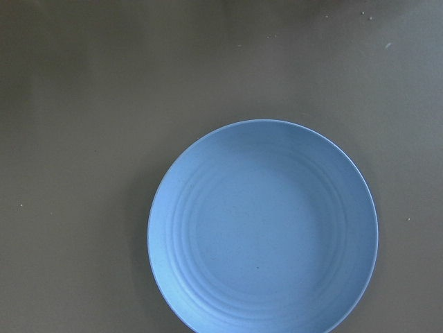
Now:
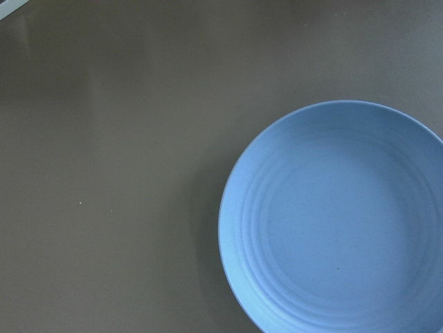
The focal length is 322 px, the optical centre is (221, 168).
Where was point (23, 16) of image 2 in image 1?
out of view
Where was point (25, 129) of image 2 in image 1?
out of view
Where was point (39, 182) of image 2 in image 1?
out of view
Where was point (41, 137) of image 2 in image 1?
out of view
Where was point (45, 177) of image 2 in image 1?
out of view
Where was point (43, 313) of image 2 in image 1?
out of view
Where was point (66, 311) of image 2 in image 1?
out of view
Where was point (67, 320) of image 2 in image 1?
out of view
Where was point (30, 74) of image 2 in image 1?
out of view
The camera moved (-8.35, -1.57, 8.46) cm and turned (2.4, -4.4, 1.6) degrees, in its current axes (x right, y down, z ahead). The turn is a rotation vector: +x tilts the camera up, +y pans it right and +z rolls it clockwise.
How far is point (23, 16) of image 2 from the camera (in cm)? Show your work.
Match in image 1: out of view, so can't triangulate
Depth by eye ≈ 26.5 cm
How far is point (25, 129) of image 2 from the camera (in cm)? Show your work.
Match in image 1: out of view, so can't triangulate
Depth by eye ≈ 25.9 cm
